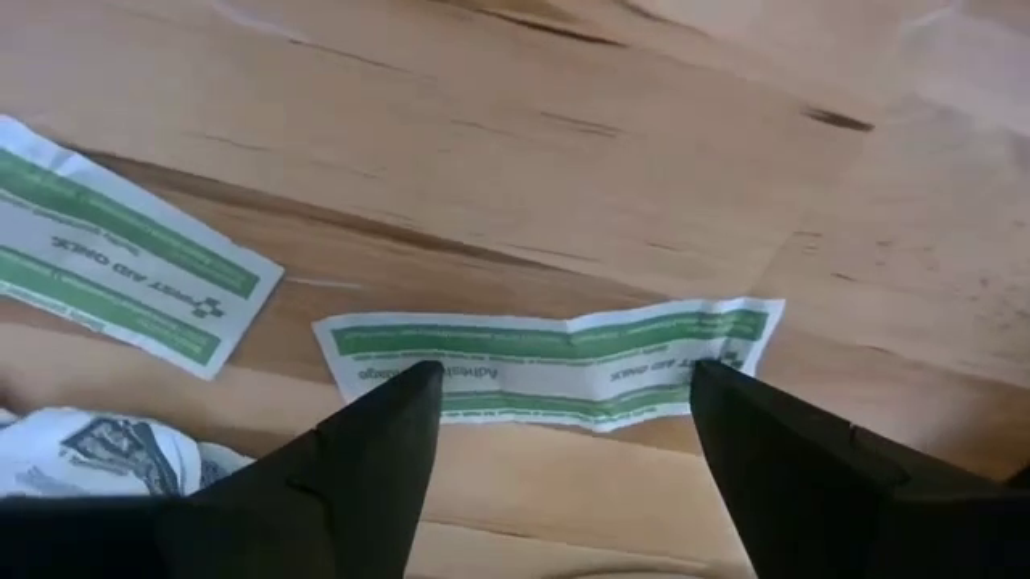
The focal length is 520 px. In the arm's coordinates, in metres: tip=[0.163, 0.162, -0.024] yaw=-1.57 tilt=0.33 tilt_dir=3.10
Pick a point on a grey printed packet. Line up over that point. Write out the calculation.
Grey printed packet: pixel (81, 451)
Going straight down, the gripper lands at: (574, 377)
Offset right in the image: about -0.099 m
Offset up in the image: about -0.008 m
Image right, in the arm's axes = (cos(yaw), sin(yaw)) = (cos(-1.57), sin(-1.57)) = (0.001, -1.000)
Image up, in the arm's axes = (-sin(yaw), cos(yaw)) = (1.000, 0.001)
Move = offset right * image right + offset up * image up = -0.099 * (0.001, -1.000) + (-0.008) * (1.000, 0.001) = (-0.008, 0.099) m
New position = tip + move = (0.163, 0.162) + (-0.008, 0.099) = (0.155, 0.261) m
Distance to move = sqrt((-0.008)^2 + 0.099^2) = 0.099 m
Lined up to begin with (within 0.02 m)? 0.099 >= 0.02, so no
